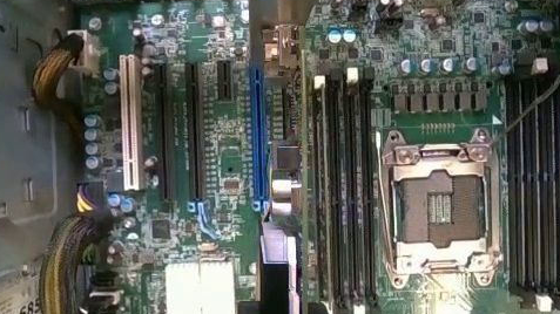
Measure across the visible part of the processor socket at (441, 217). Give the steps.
True size ≈ 8.2 cm
Endpoints: (439, 145), (444, 272)
Apparent size = √((444 − 439)² + (272 − 145)²) = 127 px
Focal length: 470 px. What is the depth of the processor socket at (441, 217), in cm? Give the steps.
Distance from the camera = focal length × true size / apparent size = 470 × 8.2 / 127 = 30.3 cm
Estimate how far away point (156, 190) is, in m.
0.305
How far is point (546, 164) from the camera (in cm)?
29.3
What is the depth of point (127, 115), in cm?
29.3
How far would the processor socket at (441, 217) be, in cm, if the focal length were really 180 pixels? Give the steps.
Distance from the camera = focal length × true size / apparent size = 180 × 8.2 / 127 = 11.6 cm
